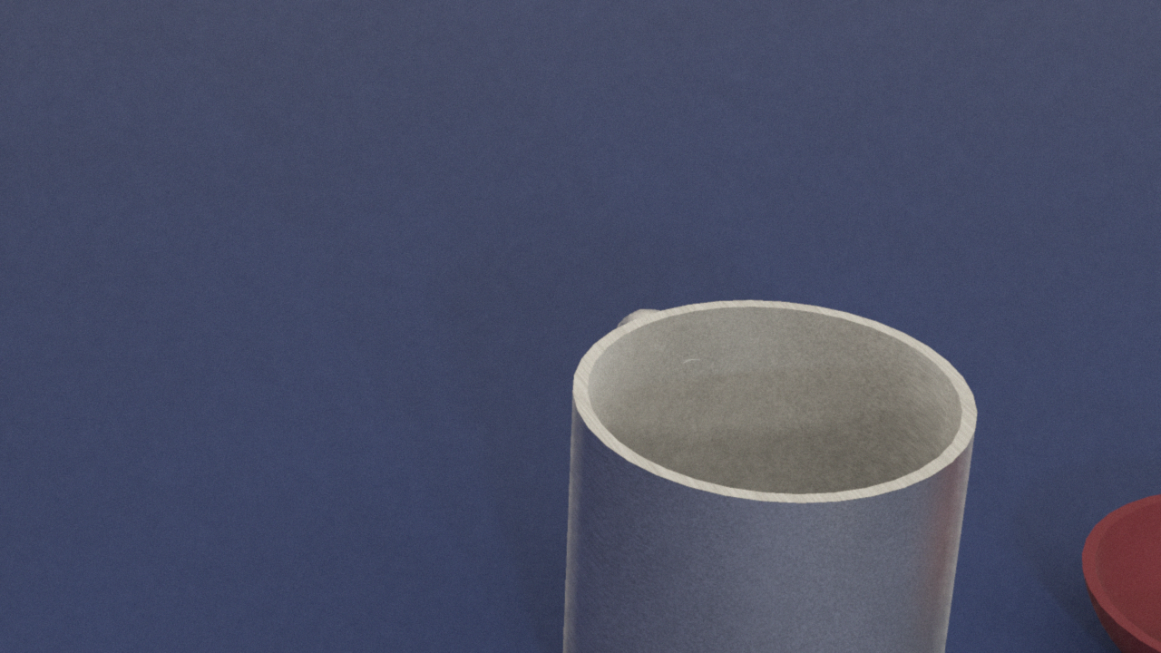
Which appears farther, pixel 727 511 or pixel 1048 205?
pixel 1048 205

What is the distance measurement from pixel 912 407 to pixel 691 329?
5.1 cm

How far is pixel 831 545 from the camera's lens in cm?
42.9

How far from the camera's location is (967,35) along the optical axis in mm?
889

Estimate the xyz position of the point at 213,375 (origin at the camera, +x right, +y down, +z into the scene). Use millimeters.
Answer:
(-103, 14, 629)

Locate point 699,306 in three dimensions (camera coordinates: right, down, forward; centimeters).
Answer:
(2.6, -0.5, 49.3)

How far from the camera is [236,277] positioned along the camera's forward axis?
2.237ft

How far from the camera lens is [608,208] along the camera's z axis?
73.5cm

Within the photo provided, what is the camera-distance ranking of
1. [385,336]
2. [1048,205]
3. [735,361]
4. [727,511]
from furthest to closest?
[1048,205], [385,336], [735,361], [727,511]

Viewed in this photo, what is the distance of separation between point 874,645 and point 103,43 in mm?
501

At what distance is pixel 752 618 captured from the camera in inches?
17.19

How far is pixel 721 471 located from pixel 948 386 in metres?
0.066

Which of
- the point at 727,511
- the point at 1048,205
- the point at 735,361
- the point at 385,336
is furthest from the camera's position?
the point at 1048,205

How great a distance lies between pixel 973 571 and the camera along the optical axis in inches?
21.85

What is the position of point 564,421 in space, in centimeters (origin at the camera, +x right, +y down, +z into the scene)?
(-0.4, 2.6, 61.3)

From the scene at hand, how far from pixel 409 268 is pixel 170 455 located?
12.7 cm

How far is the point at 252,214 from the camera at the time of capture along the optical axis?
2.368ft

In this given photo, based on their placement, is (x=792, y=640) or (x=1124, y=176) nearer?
(x=792, y=640)

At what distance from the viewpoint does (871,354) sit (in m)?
0.490

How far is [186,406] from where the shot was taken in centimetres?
61.3

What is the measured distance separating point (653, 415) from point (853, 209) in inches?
10.26

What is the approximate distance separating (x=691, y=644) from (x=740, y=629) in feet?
0.037
